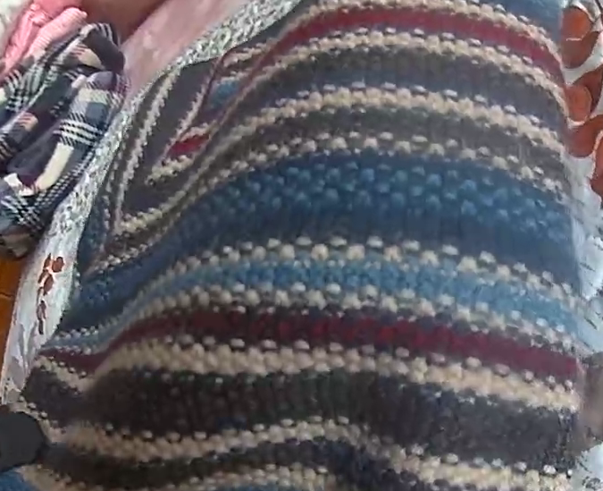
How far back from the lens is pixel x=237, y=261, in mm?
130 millimetres
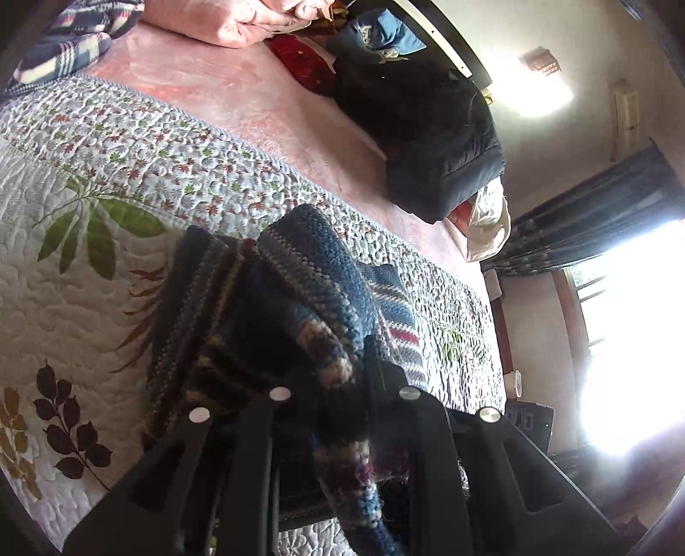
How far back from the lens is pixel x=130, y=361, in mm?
149 millimetres
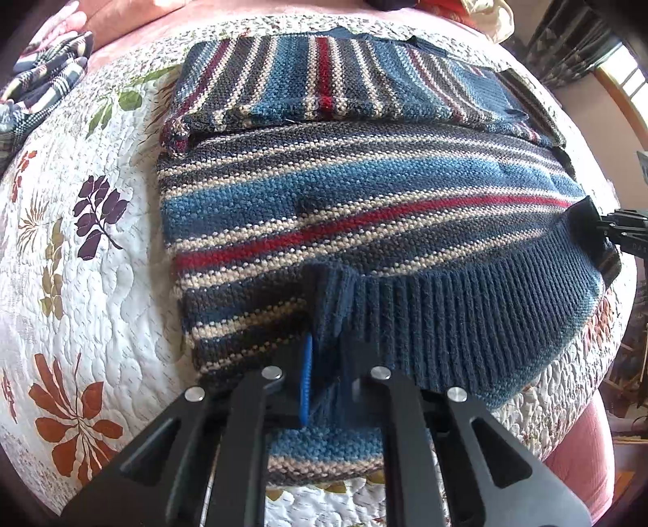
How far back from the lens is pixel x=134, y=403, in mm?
106 millimetres
